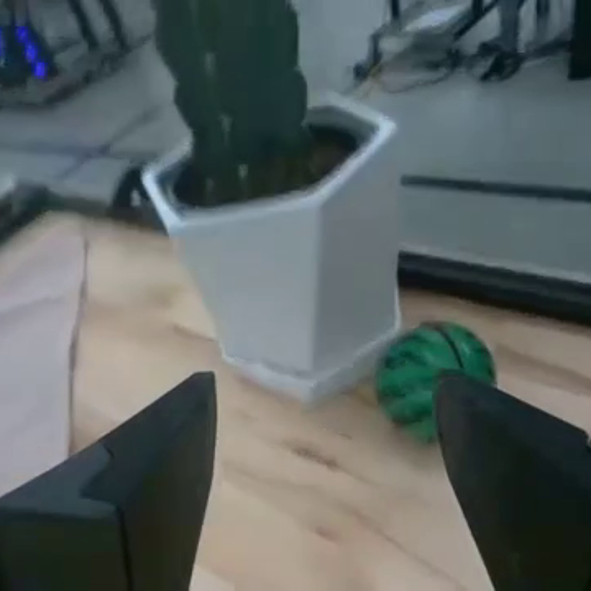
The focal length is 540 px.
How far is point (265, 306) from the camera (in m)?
0.300
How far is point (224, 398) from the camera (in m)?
0.356
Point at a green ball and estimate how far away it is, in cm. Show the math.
Pixel: (440, 347)
Edges: (389, 414), (474, 335)
Size in the image = √((474 - 389)² + (414 - 335)²) = 116 px
Physical size ≈ 6.1 cm
Depth = focal length · physical size / size in the image = 540 · 6.1 / 116 = 28.4 cm
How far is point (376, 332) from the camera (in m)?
0.326
